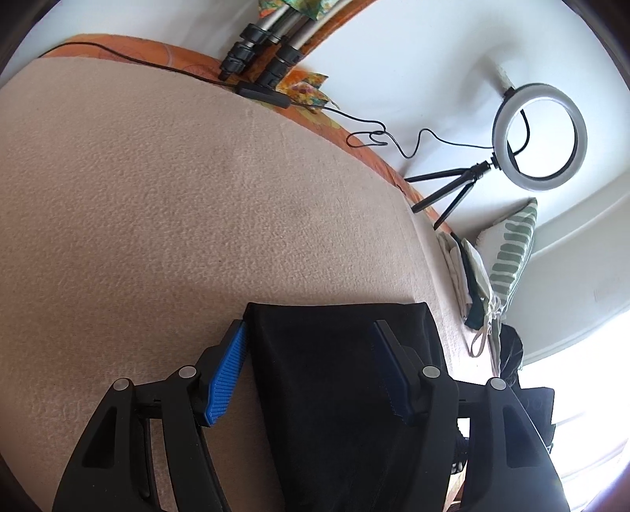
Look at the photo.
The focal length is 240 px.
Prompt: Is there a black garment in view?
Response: Yes

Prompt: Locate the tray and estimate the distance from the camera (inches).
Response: I can't find the tray in this picture.

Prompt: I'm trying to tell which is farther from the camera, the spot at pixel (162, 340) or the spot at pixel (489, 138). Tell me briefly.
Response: That would be the spot at pixel (489, 138).

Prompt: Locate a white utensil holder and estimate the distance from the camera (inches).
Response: I'd need a view that shows the white utensil holder, and this one doesn't.

